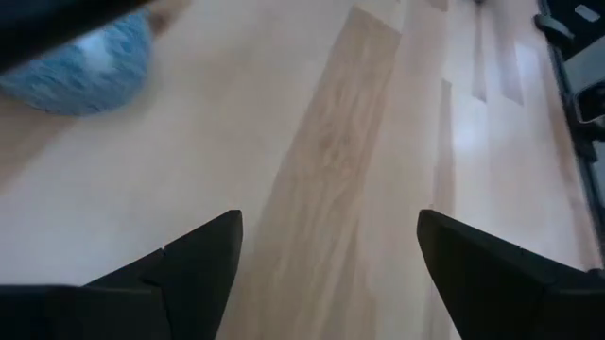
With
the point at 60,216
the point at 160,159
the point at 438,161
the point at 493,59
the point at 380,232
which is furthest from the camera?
the point at 493,59

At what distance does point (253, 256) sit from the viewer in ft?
0.453

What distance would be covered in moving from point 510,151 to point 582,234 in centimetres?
8.0

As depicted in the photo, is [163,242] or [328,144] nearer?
[163,242]

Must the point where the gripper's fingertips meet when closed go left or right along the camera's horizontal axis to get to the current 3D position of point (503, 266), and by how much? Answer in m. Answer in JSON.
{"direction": "right", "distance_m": 0.034}

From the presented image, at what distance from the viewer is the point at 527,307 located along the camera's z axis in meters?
0.062

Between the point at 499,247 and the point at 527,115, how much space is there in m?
0.256

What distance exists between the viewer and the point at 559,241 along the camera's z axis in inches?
8.93

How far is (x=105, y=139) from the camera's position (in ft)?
0.444

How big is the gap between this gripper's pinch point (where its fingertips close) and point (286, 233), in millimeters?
46

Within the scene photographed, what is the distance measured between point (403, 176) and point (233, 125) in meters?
0.112

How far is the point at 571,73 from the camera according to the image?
1.088ft

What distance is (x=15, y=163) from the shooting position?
0.118 metres

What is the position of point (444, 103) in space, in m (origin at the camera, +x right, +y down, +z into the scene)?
(0.119, -0.059, 0.258)

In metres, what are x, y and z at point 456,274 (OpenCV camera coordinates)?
(0.042, 0.028, 0.085)

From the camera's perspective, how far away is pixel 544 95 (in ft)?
0.959

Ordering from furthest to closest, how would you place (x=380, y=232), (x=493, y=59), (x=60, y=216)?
(x=493, y=59)
(x=380, y=232)
(x=60, y=216)

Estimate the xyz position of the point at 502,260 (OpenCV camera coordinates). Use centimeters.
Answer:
(4.5, 2.0, 6.8)

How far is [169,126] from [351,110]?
116 mm

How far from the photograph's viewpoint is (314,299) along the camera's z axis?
0.140 m

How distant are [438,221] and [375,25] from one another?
0.766 feet

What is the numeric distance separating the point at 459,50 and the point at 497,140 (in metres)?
0.090

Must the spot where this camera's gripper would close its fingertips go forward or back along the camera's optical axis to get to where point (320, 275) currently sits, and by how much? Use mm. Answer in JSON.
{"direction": "forward", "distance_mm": 37}

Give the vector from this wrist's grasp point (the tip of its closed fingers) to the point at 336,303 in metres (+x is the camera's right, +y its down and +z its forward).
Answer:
(0.005, 0.042, 0.034)

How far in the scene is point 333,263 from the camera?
0.152 m

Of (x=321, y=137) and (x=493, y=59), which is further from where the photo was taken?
(x=493, y=59)
